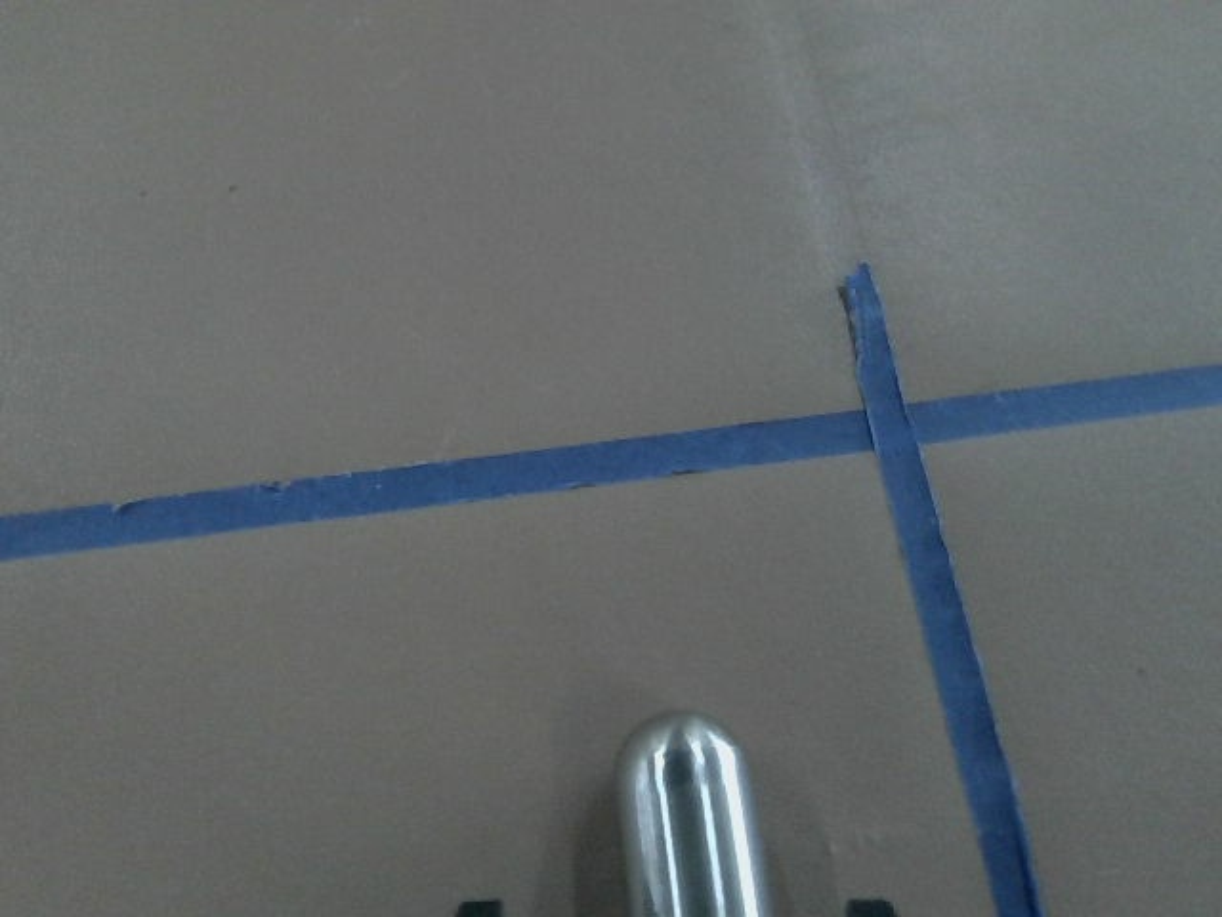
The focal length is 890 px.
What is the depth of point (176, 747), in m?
0.174
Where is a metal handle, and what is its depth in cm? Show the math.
Location: (694, 851)
Endpoints: (623, 826), (752, 812)
Span in the image = sqrt((752 - 623)**2 + (826 - 812)**2) = 130 px
Actual span ~ 2.5 cm
Distance = focal length * actual span / span in the image = 890 * 2.5 / 130 = 17.1 cm
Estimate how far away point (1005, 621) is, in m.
0.185
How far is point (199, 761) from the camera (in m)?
0.173
